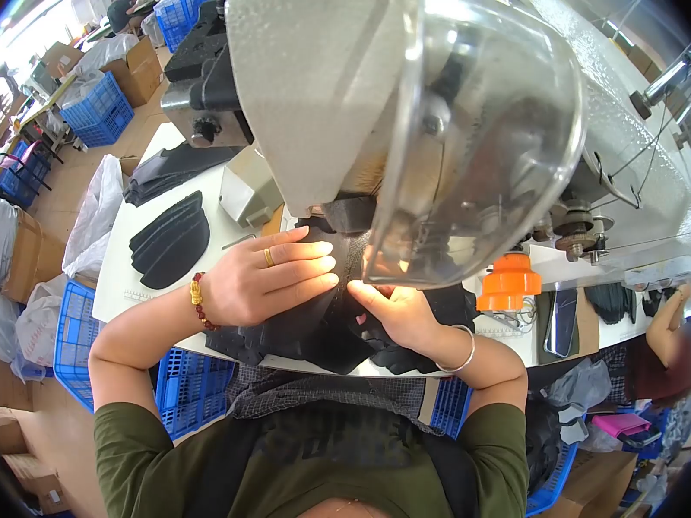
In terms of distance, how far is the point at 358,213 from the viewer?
11.7cm

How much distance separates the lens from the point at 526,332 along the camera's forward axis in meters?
0.426

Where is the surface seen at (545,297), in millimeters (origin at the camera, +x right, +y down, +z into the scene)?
(420, 84, 436)

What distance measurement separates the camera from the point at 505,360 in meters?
0.316

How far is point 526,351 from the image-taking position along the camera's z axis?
412 millimetres

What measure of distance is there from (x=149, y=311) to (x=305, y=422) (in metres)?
0.213

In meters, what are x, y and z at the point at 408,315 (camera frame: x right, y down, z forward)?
(0.060, 0.054, 0.247)

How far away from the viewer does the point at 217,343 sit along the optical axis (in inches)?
15.28

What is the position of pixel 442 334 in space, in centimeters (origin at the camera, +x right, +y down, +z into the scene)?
(10.8, 8.4, 27.2)

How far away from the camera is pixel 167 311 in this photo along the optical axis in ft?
0.760

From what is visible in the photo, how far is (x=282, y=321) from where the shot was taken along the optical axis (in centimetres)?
24.4

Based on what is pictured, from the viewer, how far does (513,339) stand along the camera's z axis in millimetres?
423

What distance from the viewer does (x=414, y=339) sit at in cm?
25.5
